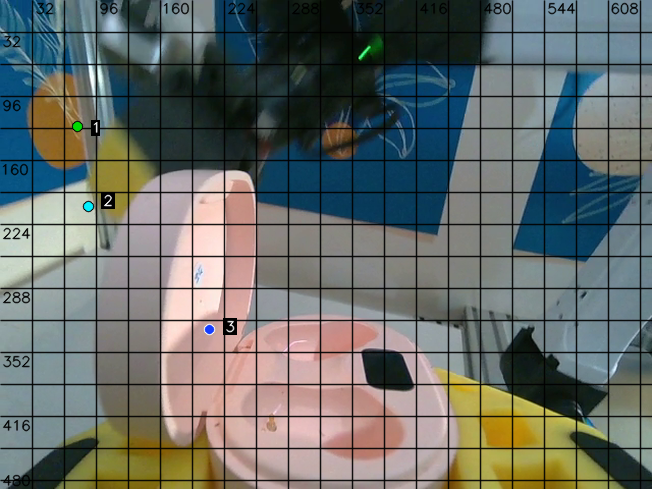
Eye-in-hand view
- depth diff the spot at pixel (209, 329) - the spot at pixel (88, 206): -69.7 centimetres
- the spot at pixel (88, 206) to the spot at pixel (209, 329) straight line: 83.1 centimetres
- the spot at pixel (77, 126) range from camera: 72.3 centimetres
